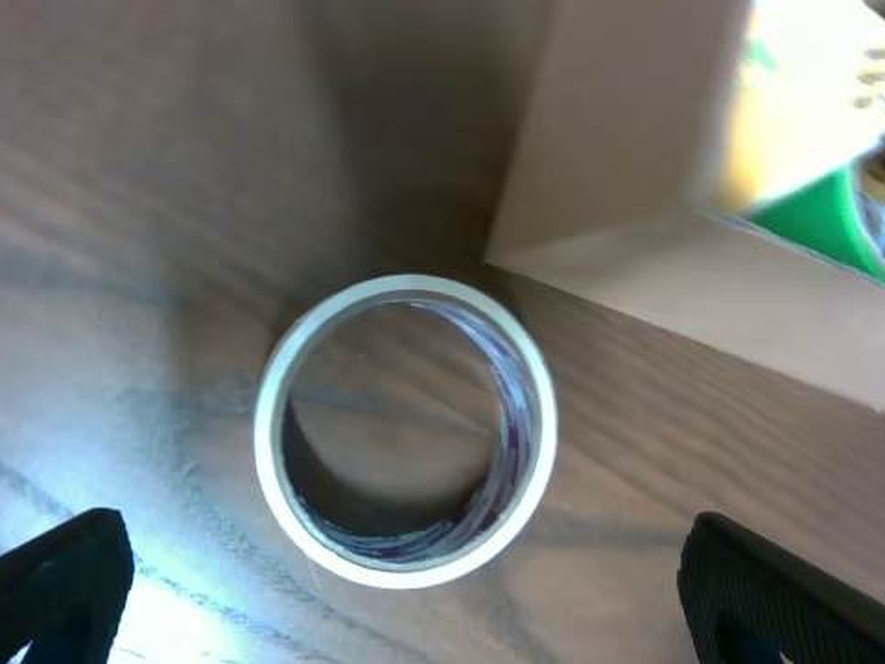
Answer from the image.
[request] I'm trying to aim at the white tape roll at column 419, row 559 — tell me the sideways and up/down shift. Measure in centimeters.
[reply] right: 0.6; down: 6.7
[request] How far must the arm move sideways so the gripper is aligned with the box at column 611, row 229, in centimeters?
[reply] right: 4.8
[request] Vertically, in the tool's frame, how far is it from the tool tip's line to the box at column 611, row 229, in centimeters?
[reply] up: 3.4
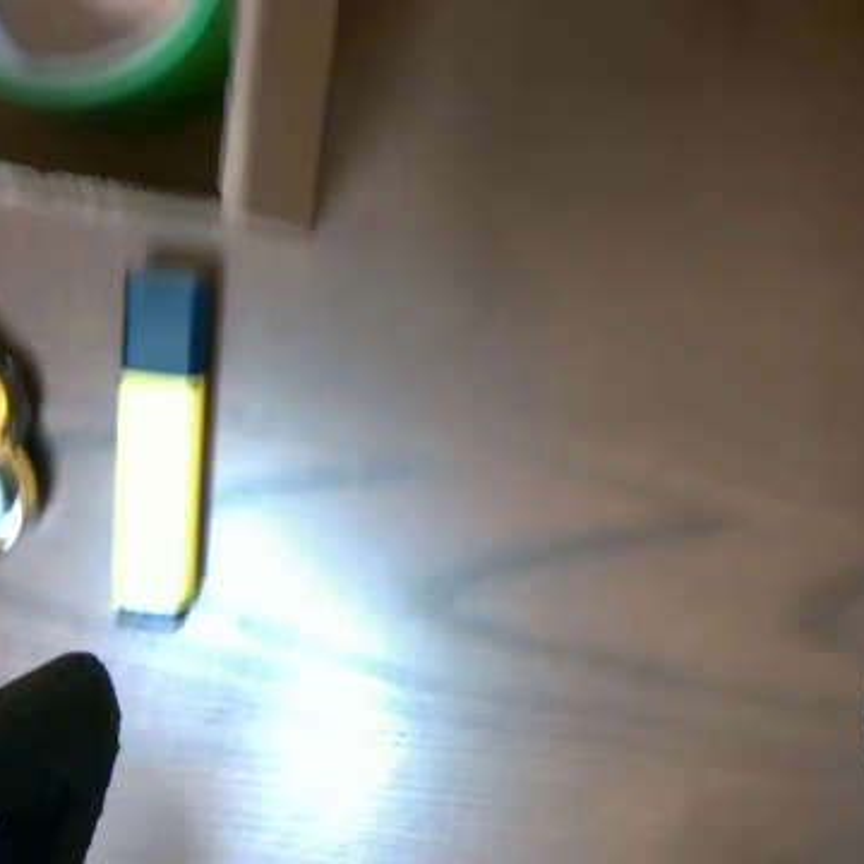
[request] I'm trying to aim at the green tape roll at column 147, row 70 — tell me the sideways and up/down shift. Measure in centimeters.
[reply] left: 8.5; up: 7.2
